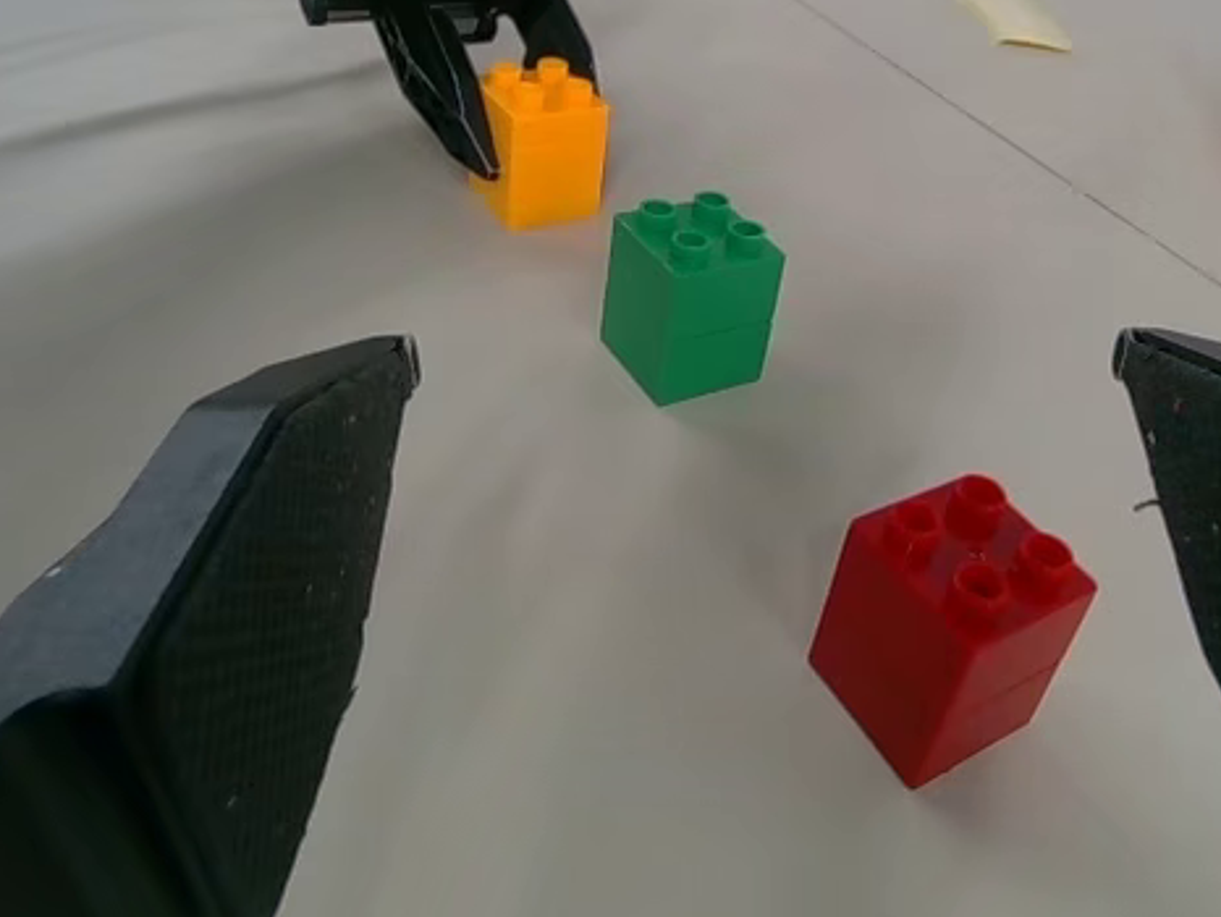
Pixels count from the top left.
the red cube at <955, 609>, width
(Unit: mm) ~48 millimetres
